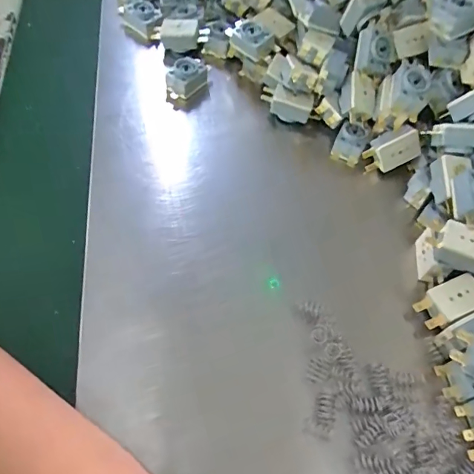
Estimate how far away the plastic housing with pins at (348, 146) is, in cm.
39.9
